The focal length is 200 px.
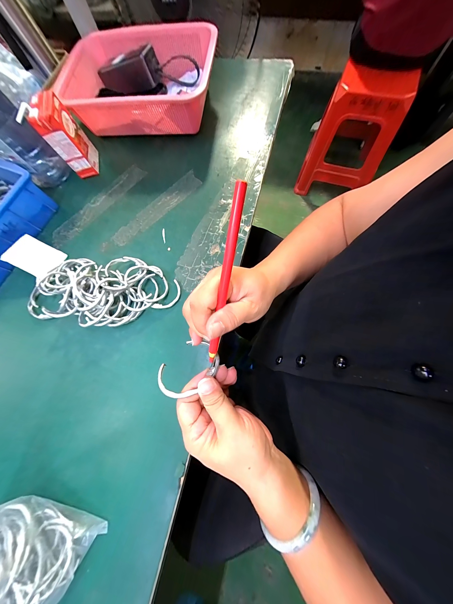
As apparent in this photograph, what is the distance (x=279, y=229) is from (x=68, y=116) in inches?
42.82

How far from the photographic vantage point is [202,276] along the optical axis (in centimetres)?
32.7

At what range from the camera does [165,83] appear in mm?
425

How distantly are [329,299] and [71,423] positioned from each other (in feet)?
1.26

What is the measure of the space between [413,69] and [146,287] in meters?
1.33

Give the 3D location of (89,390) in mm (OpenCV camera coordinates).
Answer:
(-204, 131, 295)

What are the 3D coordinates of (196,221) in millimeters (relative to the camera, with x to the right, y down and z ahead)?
(-55, -147, 361)

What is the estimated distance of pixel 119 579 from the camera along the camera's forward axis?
22.9cm

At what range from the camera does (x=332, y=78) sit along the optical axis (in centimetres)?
128.4

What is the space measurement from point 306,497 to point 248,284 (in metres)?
0.21

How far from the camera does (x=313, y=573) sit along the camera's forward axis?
0.562ft

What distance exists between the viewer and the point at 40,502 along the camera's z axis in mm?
244

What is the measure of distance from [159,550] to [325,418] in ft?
0.85

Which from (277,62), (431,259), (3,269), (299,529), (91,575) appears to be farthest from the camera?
(277,62)

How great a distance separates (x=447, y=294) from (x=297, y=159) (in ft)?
5.47

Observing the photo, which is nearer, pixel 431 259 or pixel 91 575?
pixel 431 259

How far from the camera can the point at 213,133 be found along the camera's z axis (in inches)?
16.59

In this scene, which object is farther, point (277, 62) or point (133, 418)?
point (277, 62)

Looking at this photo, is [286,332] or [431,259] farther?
[286,332]

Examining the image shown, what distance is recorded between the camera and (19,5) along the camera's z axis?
36.7cm

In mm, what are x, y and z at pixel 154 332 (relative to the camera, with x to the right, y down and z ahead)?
(-114, 48, 312)

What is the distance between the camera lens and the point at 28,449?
28.5cm

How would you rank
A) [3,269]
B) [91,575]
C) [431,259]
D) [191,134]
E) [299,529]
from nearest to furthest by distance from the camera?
[431,259] → [299,529] → [91,575] → [3,269] → [191,134]
